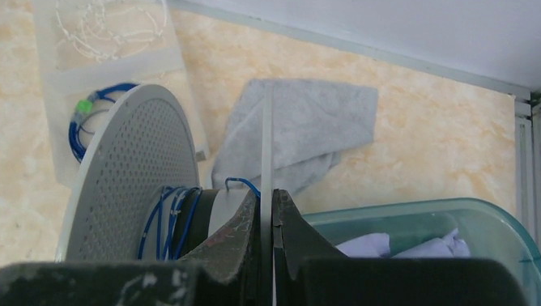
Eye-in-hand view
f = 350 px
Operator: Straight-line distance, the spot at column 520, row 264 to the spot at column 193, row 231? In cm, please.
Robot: roughly 39.9 centimetres
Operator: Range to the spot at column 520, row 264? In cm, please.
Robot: roughly 39.0 centimetres
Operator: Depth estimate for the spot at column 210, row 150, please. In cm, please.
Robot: roughly 47.3 centimetres
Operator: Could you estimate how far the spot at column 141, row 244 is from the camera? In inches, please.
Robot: roughly 6.7 inches
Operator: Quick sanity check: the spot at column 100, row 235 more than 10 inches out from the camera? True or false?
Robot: false
